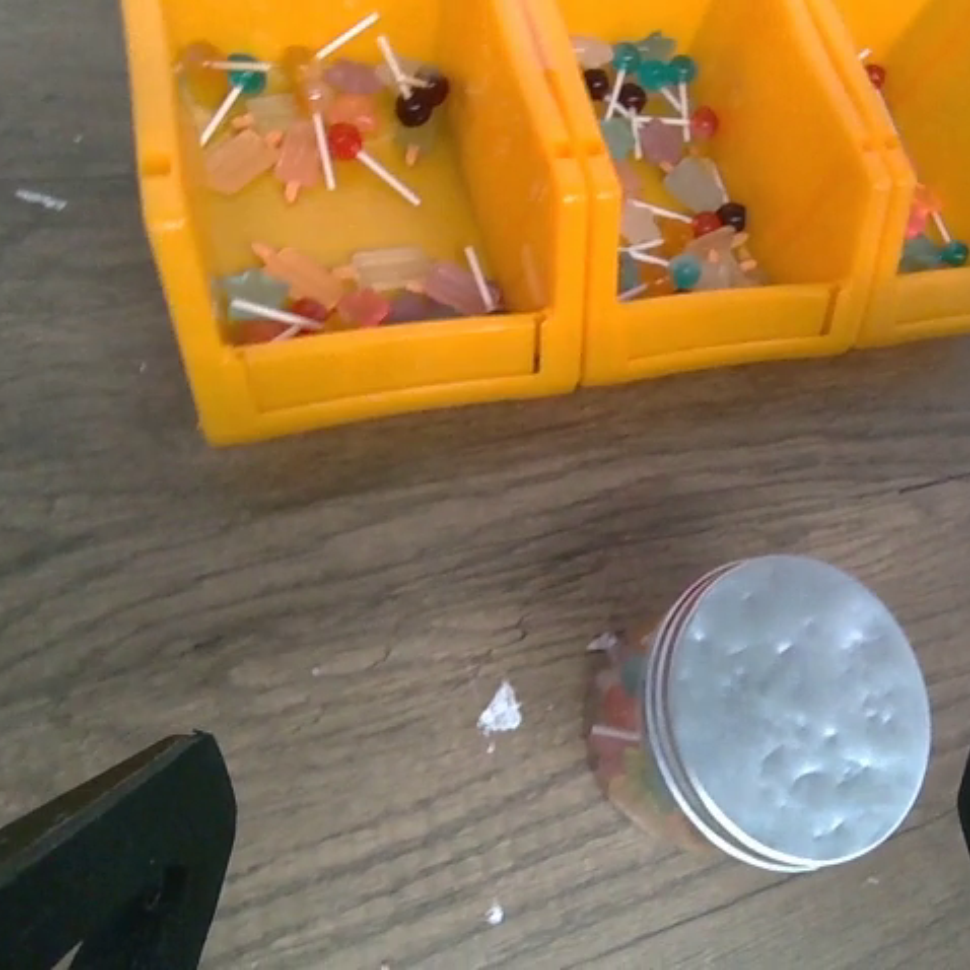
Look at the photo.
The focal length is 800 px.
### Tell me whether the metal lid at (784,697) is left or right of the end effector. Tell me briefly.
From what I can see, right.

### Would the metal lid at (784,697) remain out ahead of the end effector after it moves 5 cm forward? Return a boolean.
True

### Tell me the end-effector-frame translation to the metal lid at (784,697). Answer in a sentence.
It's 5.1 cm right, 7.0 cm down and 10.0 cm forward.

